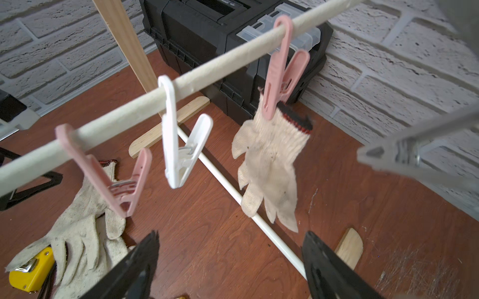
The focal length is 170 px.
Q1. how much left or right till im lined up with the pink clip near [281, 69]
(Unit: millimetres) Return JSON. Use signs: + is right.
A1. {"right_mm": 39}

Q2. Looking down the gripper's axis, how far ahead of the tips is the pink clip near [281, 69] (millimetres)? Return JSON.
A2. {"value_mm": 84}

